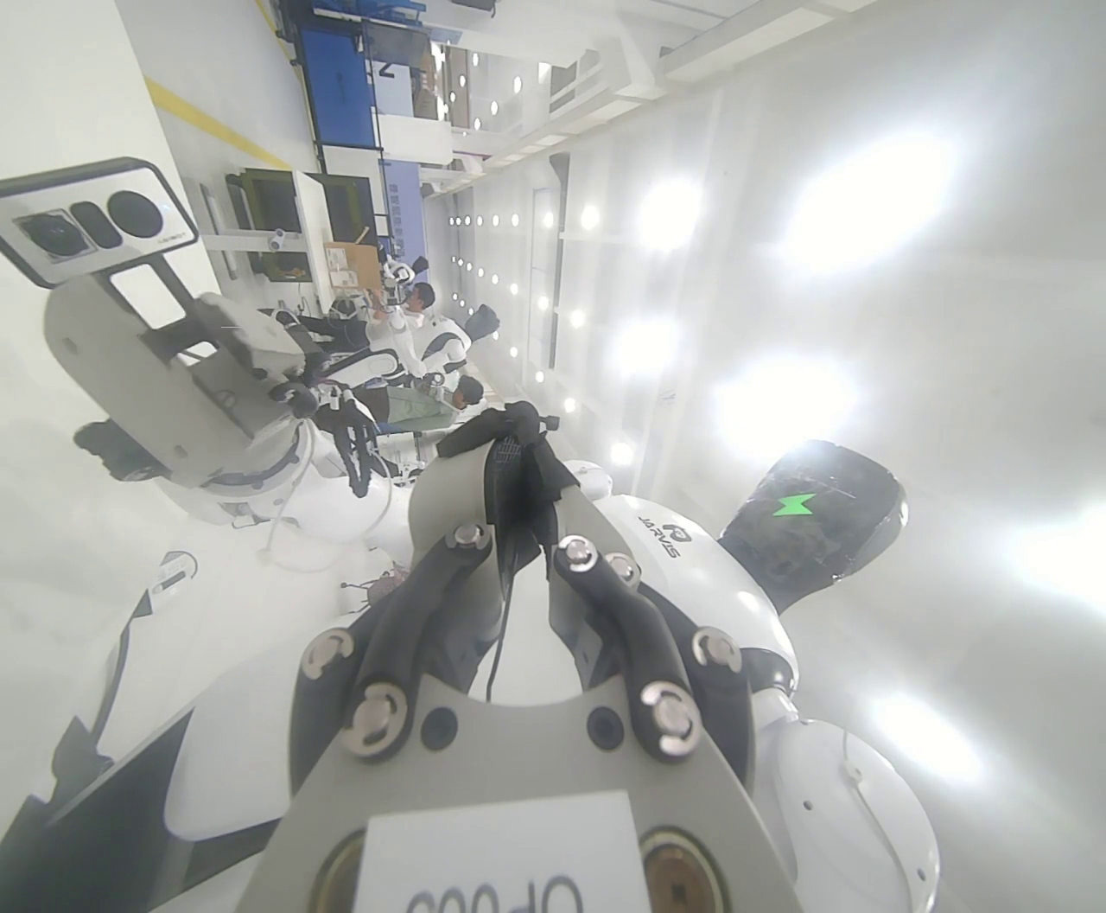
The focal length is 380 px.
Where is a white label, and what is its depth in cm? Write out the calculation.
Pixel: (566, 854)
Edges: (364, 852), (638, 852)
Size in pixels = 638 - 364 = 274 px
Physical size ≈ 3.4 cm
Distance = focal length · physical size / size in pixels = 380 · 3.4 / 274 = 4.7 cm
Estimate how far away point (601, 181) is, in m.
4.12
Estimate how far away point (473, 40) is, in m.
2.35
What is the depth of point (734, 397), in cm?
276.3
